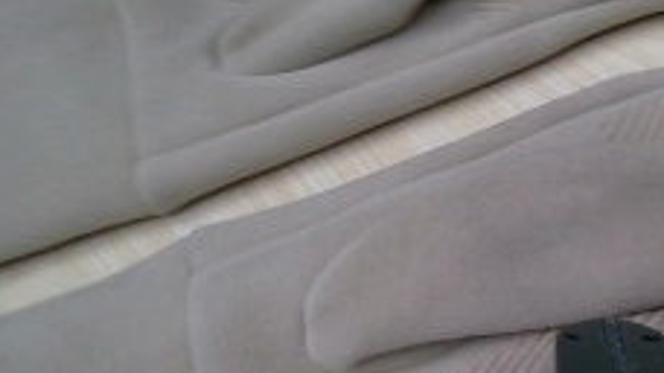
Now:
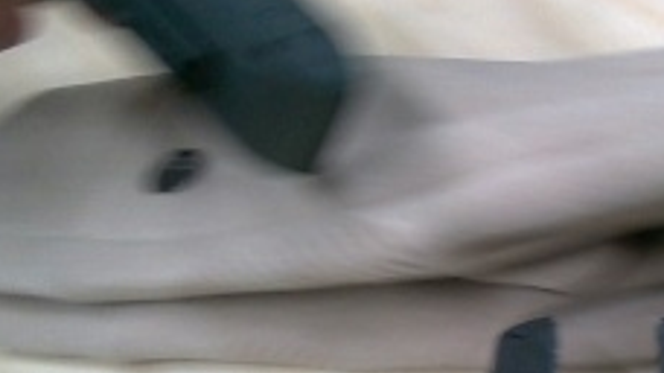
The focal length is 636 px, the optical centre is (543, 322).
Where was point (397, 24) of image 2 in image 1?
out of view
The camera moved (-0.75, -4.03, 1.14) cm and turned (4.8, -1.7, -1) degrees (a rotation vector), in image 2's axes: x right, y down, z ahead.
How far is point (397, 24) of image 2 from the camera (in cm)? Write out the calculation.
Match in image 1: out of view, so can't triangulate
Depth ≈ 22.2 cm
